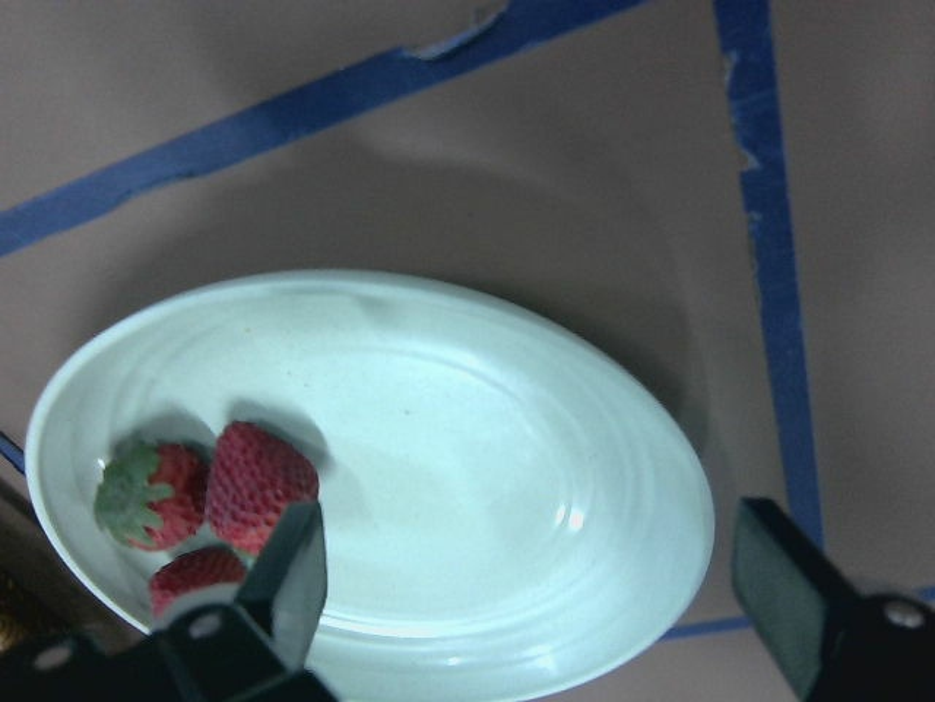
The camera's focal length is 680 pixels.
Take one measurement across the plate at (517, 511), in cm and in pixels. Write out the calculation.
Real size ≈ 18.7 cm
Opposite edges: (56, 374), (695, 592)
Size in pixels = √((695 − 56)² + (592 − 374)²) = 675 px
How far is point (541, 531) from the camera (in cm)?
22.8
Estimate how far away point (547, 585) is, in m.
0.245
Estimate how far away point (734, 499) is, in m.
0.227
